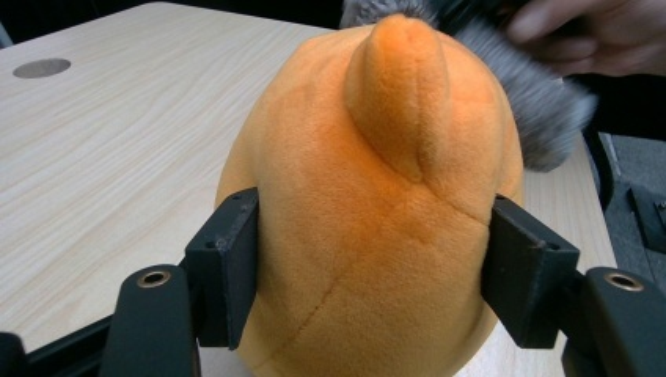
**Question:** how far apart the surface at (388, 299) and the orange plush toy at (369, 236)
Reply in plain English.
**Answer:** Going straight from the surface at (388, 299) to the orange plush toy at (369, 236) covers 0.014 metres.

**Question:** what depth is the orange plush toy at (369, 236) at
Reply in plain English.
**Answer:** The orange plush toy at (369, 236) appears at a camera distance of 0.071 metres.

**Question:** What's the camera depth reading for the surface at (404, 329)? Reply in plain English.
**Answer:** The distance from the camera to the surface at (404, 329) comes out to 0.073 metres.

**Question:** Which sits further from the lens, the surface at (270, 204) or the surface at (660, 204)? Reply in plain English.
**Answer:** Of the surface at (660, 204) and the surface at (270, 204), the more distant from the viewpoint is the surface at (660, 204).

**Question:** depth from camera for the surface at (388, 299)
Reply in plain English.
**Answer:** The estimated depth of the surface at (388, 299) from the camera is 0.072 metres.

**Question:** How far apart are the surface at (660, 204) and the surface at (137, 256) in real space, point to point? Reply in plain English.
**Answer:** The actual distance between the surface at (660, 204) and the surface at (137, 256) is close to 1.637 metres.

